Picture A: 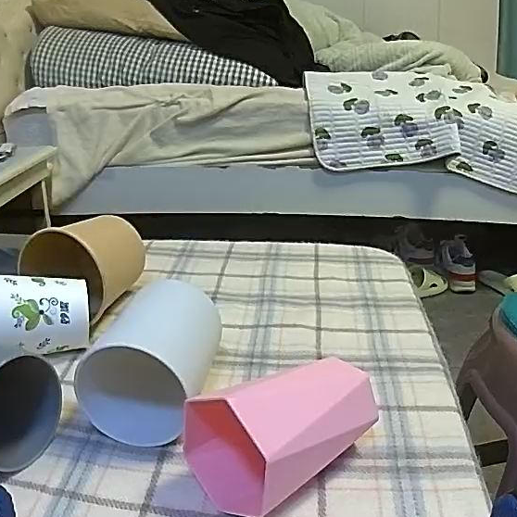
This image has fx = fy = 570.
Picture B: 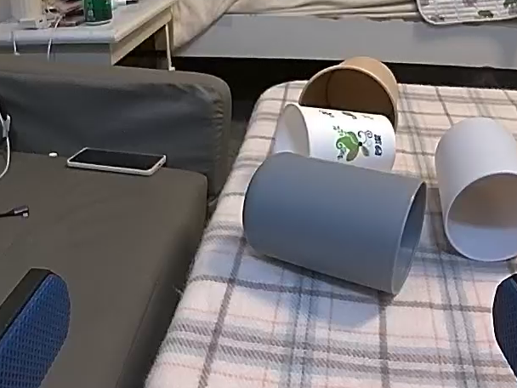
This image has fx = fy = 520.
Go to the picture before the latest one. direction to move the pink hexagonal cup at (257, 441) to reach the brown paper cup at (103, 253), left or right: left
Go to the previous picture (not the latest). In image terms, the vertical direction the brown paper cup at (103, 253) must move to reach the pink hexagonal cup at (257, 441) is down.
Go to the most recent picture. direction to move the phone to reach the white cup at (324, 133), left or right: right
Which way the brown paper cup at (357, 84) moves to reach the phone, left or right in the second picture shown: left.
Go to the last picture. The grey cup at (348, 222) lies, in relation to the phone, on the right side of it in the image.
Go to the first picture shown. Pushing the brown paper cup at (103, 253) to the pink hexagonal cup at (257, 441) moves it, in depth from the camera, closer
